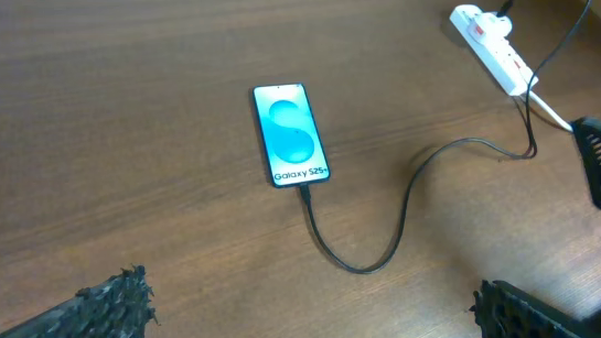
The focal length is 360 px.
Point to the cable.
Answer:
[399,229]

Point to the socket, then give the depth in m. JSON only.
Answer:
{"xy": [495, 53], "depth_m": 0.621}

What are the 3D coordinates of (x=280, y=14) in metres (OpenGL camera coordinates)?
(-0.033, 0.262, -0.611)

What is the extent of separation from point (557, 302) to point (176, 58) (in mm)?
610

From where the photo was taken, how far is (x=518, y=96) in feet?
2.01

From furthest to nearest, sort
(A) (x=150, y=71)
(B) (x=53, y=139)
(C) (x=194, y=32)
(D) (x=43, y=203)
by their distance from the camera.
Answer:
(C) (x=194, y=32) > (A) (x=150, y=71) > (B) (x=53, y=139) > (D) (x=43, y=203)

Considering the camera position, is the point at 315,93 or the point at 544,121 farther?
the point at 544,121

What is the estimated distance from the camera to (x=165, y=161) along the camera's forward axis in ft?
1.46

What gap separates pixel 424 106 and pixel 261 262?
0.35 m

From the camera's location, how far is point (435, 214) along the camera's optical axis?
0.47 metres

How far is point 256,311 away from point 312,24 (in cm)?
46.6

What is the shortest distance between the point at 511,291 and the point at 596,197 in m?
0.29

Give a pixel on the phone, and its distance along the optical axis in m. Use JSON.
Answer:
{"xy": [288, 137], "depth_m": 0.479}

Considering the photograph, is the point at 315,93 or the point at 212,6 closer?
the point at 315,93

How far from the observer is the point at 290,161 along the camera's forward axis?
1.512 feet

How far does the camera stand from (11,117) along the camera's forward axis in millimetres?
440

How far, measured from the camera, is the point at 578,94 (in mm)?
647

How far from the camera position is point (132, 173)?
0.43 m

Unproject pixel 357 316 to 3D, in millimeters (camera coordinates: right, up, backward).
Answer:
(63, -163, -390)

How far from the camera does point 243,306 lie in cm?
37.7
